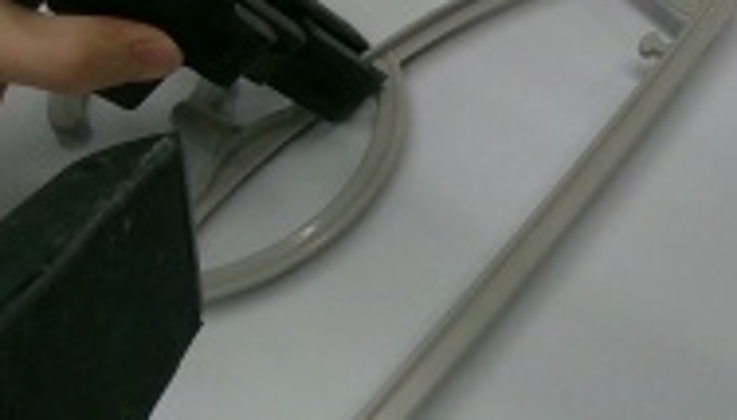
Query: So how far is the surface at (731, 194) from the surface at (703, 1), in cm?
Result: 7.8 cm
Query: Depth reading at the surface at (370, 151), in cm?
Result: 27.8 cm
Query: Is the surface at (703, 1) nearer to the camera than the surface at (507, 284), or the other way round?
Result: The surface at (507, 284)
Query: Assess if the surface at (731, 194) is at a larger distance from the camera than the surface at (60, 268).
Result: Yes
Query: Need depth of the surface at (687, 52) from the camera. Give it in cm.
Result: 27.6 cm
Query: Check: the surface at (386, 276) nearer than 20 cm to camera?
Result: No
